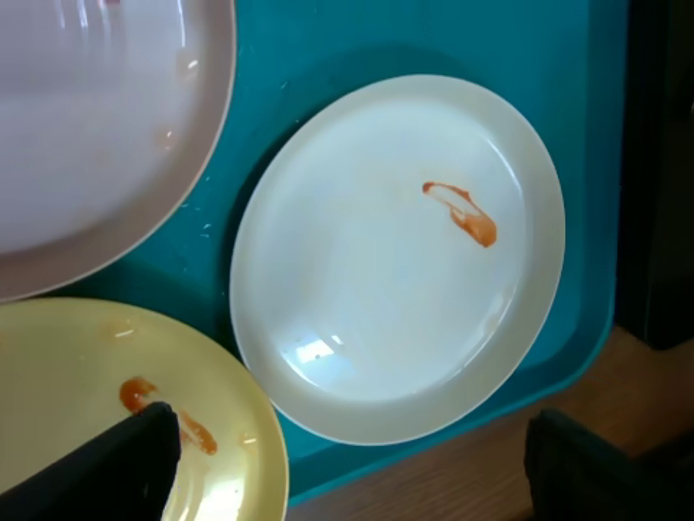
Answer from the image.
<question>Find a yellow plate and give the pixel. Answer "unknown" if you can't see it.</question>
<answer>x=33, y=405</answer>
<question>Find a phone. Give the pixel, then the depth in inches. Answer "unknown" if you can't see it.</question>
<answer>unknown</answer>
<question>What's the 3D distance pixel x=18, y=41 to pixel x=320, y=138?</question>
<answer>4.6 in</answer>
